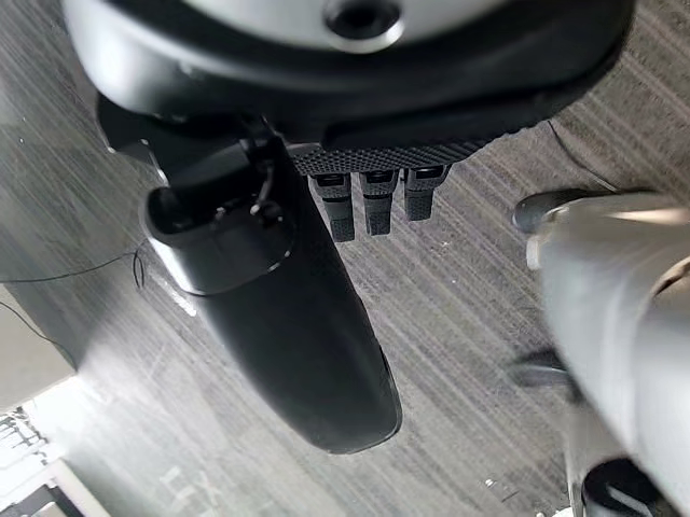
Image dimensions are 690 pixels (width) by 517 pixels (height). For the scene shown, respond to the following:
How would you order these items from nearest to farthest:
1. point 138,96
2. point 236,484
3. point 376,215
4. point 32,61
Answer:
point 138,96 → point 376,215 → point 32,61 → point 236,484

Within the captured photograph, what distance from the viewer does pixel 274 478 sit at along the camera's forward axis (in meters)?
1.163

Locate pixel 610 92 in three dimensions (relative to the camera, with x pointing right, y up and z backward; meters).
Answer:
(0.405, 0.270, -0.497)

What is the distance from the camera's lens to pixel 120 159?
99.8 centimetres

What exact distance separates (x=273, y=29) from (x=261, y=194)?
25mm

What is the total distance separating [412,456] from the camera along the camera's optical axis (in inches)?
33.13

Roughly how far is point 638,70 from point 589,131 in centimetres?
9.9

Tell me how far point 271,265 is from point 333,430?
0.057 meters

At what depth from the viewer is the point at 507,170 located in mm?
562

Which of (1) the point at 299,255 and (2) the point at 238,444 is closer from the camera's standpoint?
(1) the point at 299,255

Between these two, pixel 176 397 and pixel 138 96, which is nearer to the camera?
pixel 138 96

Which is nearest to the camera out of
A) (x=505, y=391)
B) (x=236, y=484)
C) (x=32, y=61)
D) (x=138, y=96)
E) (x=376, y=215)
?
(x=138, y=96)

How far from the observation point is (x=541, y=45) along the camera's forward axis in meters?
0.048

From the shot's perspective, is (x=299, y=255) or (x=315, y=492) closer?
(x=299, y=255)

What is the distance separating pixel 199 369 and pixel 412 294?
0.880 metres

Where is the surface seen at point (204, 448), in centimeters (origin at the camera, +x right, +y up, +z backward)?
(-56.7, -72.5, -131.6)

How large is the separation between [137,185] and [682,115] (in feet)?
4.089

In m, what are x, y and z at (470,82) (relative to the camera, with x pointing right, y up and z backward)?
(0.020, 0.030, -0.053)

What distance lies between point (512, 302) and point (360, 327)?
24.57 inches

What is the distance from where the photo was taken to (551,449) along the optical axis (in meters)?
0.686

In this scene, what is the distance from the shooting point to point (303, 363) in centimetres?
7.8

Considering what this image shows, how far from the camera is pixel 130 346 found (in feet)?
4.386

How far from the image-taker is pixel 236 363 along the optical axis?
0.257ft
